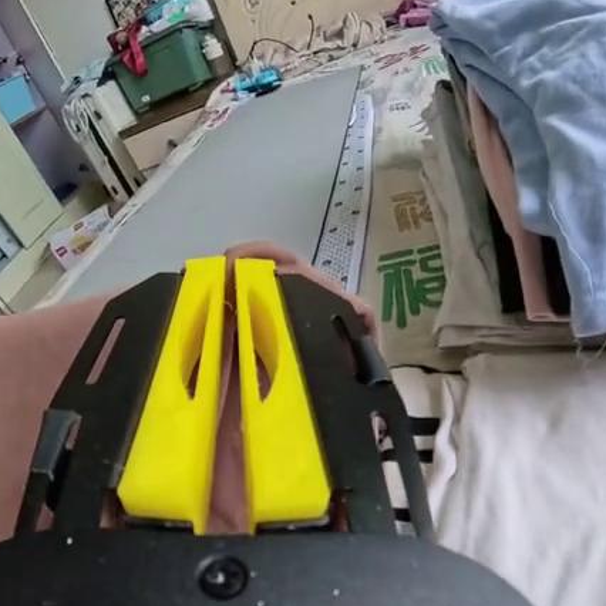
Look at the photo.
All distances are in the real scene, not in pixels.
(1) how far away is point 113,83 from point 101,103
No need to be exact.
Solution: 0.2 m
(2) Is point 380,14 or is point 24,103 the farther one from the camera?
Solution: point 24,103
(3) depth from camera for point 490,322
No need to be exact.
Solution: 0.3 m
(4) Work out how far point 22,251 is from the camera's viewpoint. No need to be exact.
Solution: 2.3 m
